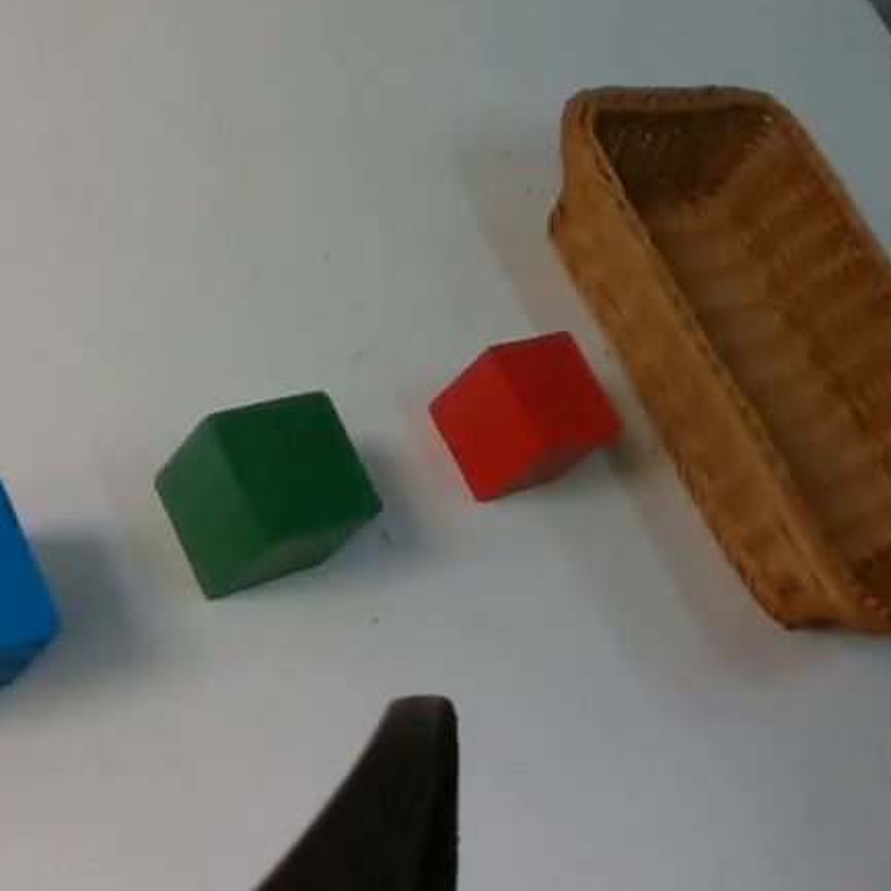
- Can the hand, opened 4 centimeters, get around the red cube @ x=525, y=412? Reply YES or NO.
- NO
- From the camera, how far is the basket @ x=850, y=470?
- 68.1 centimeters
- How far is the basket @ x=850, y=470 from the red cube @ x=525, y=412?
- 25.3 centimeters
